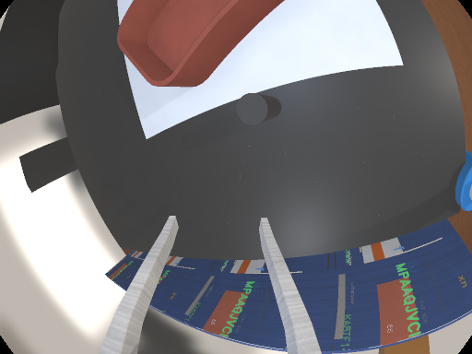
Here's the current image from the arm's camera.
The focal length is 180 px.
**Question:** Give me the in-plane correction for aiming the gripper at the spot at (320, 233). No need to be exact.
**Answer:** Right by 15 cm and down by 11 cm.

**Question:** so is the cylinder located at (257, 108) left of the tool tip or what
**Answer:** No.

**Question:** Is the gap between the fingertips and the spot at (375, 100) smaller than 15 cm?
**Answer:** No.

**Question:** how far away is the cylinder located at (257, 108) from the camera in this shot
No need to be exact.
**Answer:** Around 15 cm.

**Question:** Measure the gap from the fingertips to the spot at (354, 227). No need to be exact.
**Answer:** Around 22 cm.

